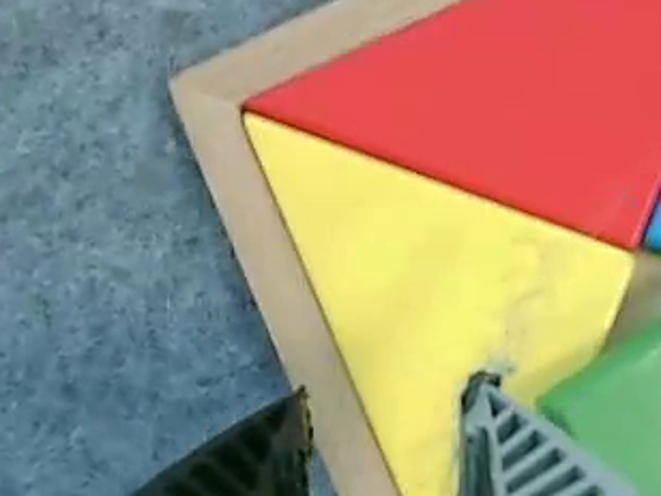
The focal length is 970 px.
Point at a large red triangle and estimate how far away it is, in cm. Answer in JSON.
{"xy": [539, 95], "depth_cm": 15.1}
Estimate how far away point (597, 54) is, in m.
0.15
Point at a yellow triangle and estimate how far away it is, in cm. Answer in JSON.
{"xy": [443, 286], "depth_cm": 15.1}
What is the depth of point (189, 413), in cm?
16.5
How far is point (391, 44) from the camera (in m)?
0.16
